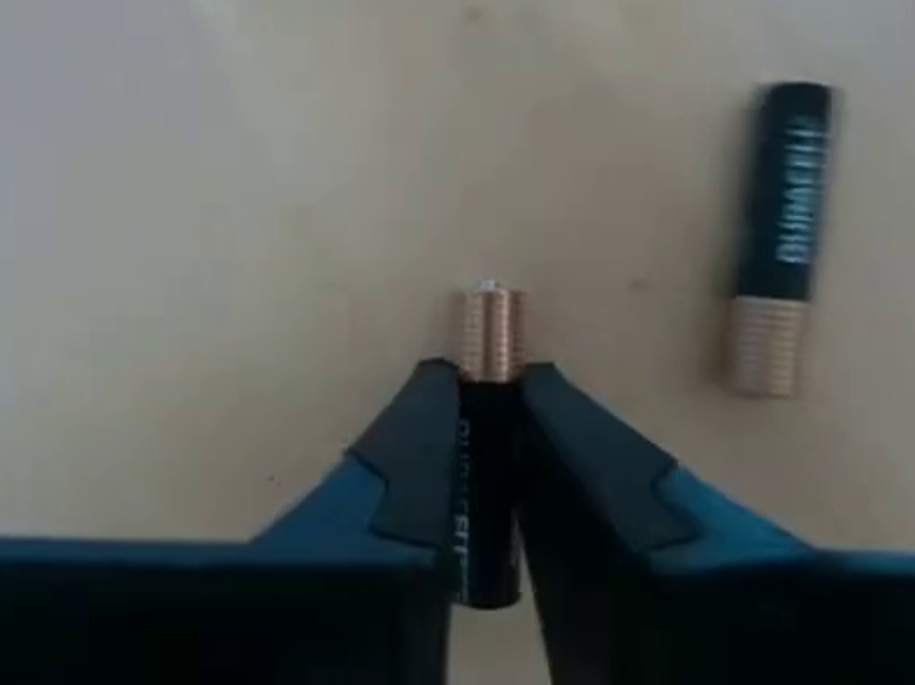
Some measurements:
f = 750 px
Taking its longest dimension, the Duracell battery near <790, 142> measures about 4.0 cm.
